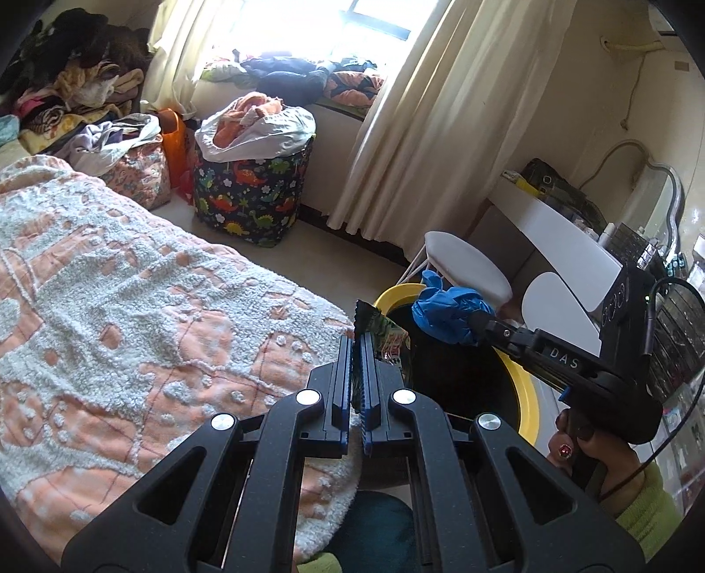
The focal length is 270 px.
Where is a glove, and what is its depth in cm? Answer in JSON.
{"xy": [444, 312], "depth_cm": 21.8}
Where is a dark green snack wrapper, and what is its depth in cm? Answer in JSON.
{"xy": [381, 333], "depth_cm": 13.1}
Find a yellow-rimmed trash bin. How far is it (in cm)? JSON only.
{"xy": [524, 397], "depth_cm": 29.2}
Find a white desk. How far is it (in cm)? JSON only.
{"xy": [559, 238], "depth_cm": 62.6}
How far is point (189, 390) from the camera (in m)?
0.17
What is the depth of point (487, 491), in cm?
4.5
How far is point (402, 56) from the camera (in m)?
0.83
